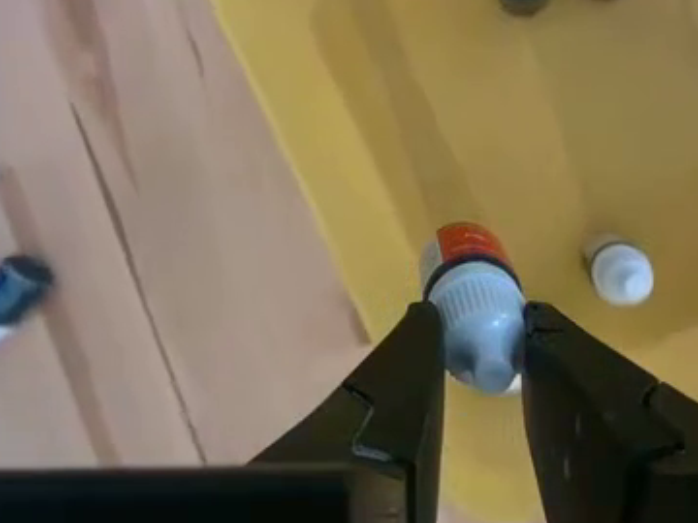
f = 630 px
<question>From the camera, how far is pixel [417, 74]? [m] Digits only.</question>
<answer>0.224</answer>
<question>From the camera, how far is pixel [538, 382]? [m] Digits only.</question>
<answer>0.093</answer>
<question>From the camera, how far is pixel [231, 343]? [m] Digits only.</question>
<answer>0.258</answer>
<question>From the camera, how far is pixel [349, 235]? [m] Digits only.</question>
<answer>0.239</answer>
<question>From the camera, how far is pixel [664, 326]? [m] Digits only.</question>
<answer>0.216</answer>
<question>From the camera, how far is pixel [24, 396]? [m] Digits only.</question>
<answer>0.284</answer>
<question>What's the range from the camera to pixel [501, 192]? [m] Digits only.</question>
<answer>0.223</answer>
